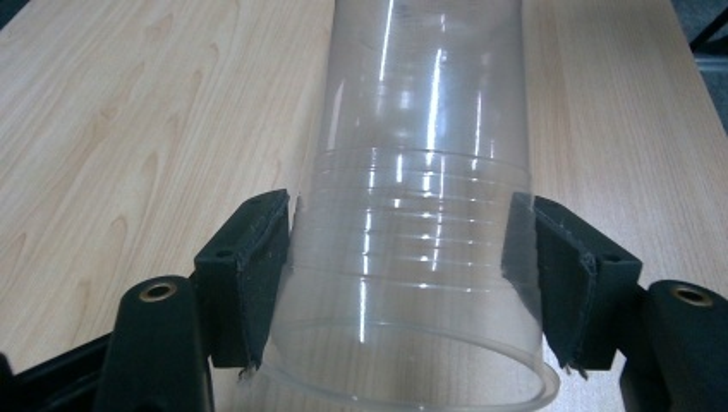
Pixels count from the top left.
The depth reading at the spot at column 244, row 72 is 11.4 in.
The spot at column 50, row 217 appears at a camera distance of 9.5 in.
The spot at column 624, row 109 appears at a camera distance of 8.8 in.
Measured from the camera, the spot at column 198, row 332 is 2.3 in away.
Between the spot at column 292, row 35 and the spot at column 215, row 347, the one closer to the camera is the spot at column 215, row 347.
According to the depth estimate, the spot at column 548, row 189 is 7.9 in from the camera.
